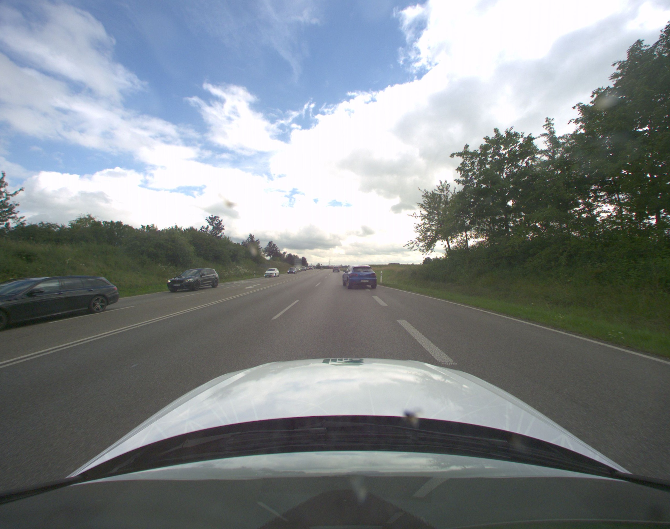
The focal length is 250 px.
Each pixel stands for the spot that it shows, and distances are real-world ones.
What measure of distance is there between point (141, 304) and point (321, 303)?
8.74 metres

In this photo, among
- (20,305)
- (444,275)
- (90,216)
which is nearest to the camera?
(20,305)

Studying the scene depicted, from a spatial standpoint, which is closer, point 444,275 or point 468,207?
point 468,207

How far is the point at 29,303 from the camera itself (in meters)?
7.61

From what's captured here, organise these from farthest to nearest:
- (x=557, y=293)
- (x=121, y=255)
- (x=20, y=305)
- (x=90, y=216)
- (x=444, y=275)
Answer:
(x=90, y=216)
(x=121, y=255)
(x=444, y=275)
(x=557, y=293)
(x=20, y=305)

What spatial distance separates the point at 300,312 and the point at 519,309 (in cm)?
711

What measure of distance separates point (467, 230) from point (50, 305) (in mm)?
21694

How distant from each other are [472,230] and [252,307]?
19179 millimetres

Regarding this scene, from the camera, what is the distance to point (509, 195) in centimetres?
1435

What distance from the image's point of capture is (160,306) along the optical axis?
10.7 meters

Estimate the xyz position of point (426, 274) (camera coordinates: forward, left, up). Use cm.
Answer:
(2017, -696, -94)

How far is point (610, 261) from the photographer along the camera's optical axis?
940 centimetres

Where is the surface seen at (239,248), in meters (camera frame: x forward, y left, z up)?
(47.32, 18.89, 2.67)

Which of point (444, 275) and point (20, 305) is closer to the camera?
point (20, 305)

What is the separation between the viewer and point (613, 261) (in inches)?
376

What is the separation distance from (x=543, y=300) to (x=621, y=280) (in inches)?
90.5

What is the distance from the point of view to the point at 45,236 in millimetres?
21213

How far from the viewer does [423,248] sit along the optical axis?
24.7m

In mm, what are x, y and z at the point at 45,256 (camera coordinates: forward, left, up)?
(17460, 20468, 446)

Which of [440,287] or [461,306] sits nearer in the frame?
[461,306]

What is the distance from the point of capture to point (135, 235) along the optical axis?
2547 centimetres

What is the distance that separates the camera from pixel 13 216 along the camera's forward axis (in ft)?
65.9

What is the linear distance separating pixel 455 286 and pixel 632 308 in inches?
345
